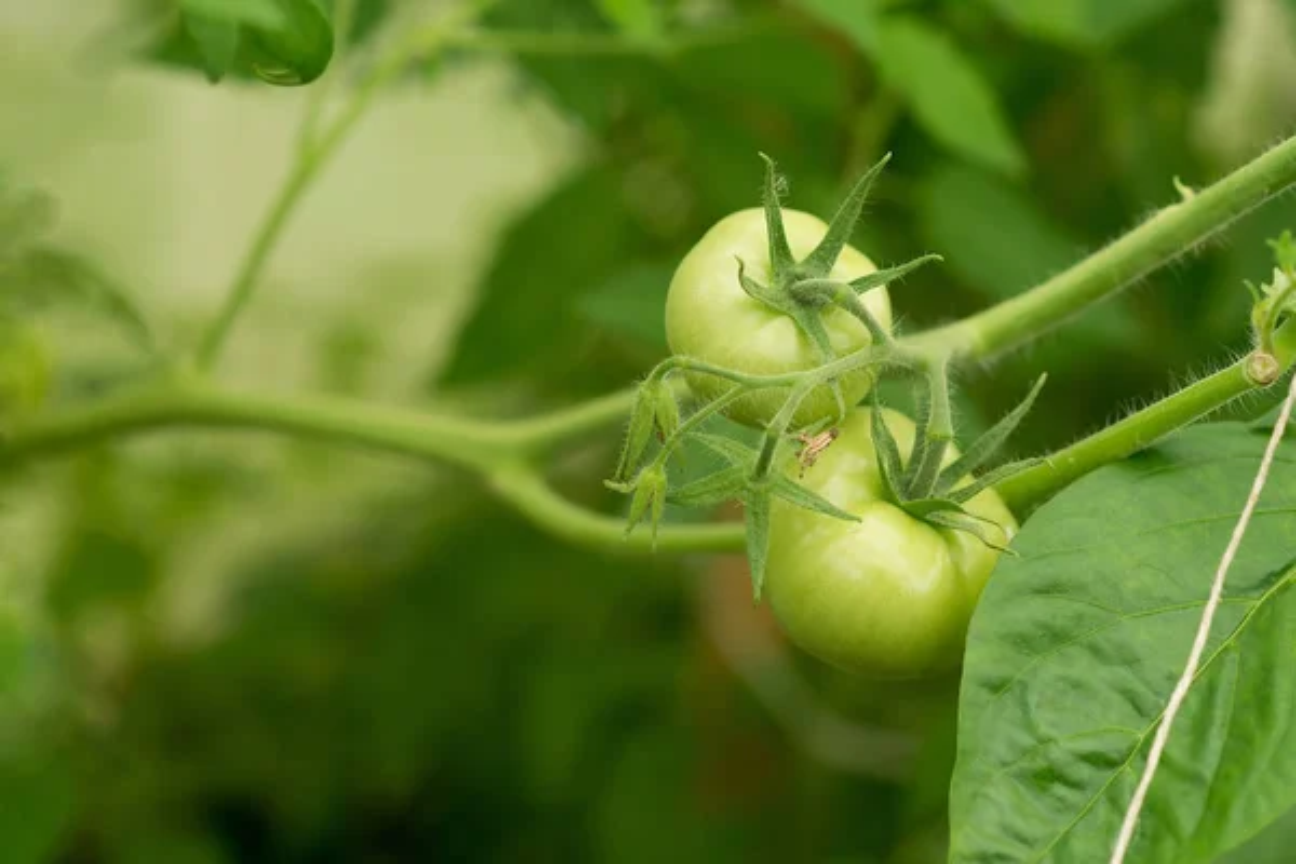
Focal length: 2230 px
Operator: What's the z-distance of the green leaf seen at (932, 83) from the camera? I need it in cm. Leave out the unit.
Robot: 71
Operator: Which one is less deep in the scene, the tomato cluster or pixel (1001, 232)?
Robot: tomato cluster
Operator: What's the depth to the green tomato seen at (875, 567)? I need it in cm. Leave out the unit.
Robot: 47
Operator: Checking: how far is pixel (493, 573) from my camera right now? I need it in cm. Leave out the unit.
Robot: 105
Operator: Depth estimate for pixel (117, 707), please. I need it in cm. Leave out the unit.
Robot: 105
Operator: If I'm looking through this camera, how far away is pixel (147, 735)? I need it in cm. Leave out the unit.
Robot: 102
